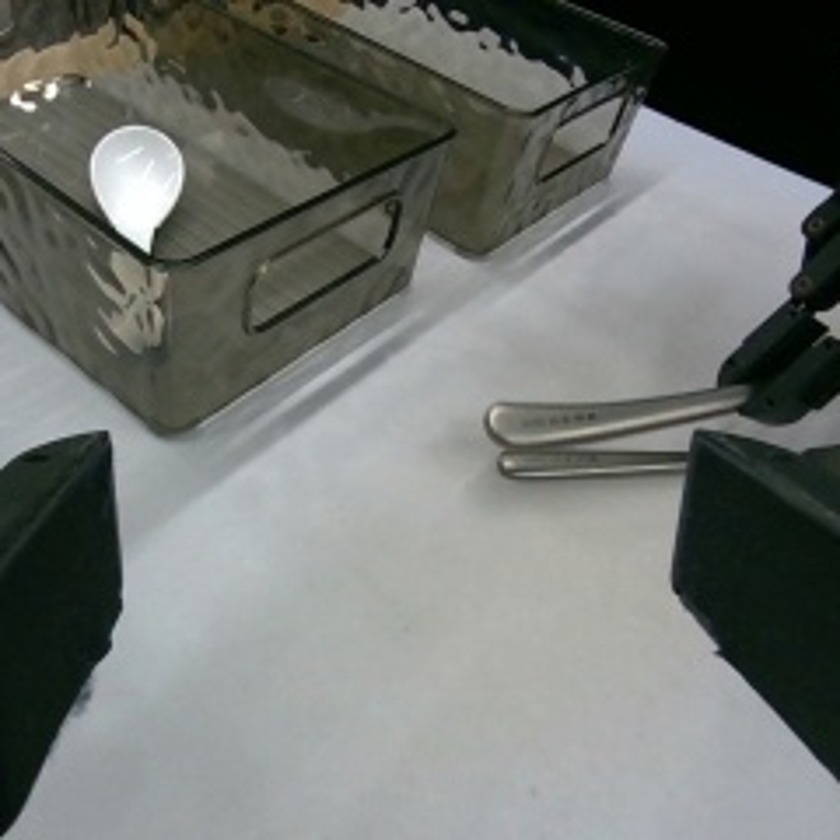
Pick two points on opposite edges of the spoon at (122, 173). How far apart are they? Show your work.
Physical size ≈ 4.5 cm
Edge pixels: (91, 155), (172, 202)
Size in pixels = sqrt((172 - 91)^2 + (202 - 155)^2) = 94 px
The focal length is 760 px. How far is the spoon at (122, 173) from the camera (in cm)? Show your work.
Depth = focal length * physical size / size in pixels = 760 * 4.5 / 94 = 36.4 cm
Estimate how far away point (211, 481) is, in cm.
26.2
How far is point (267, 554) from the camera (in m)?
0.245
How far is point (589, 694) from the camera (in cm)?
22.7
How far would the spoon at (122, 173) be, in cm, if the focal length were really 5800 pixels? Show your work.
Depth = focal length * physical size / size in pixels = 5800 * 4.5 / 94 = 277.7 cm
